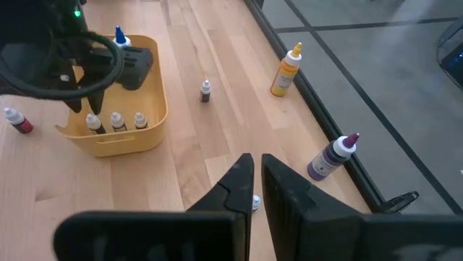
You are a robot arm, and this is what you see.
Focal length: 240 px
Please give the three-axis offset from the jaws to the bottle seen at x=288, y=69. [cm] No need to be exact.

right 10 cm, up 1 cm, forward 35 cm

